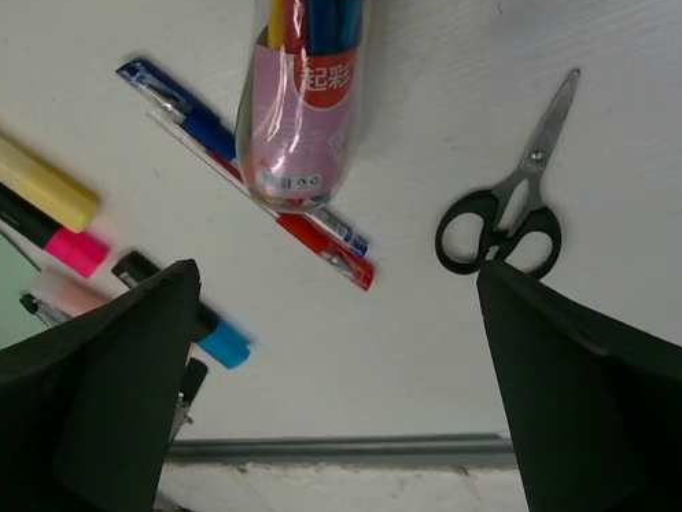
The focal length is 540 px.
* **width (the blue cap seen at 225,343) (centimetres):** 3.0
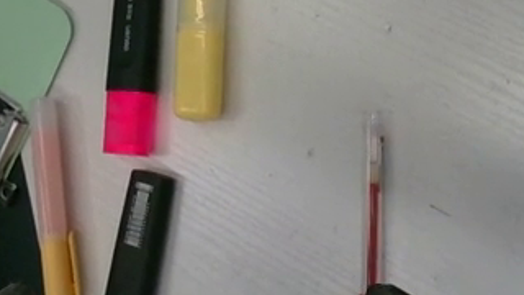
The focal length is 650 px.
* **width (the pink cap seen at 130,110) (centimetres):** 2.5
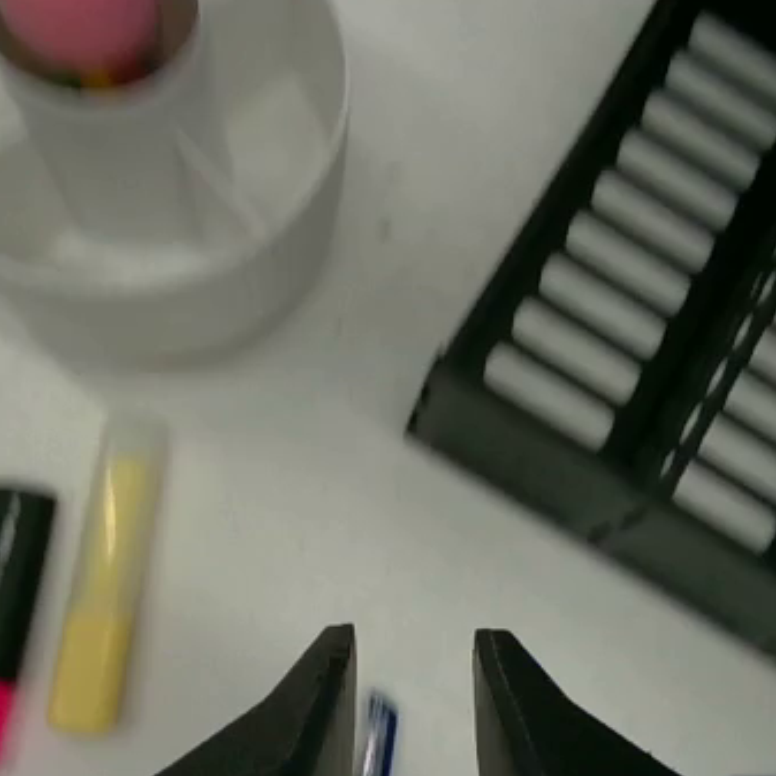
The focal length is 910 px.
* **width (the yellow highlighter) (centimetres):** 2.4
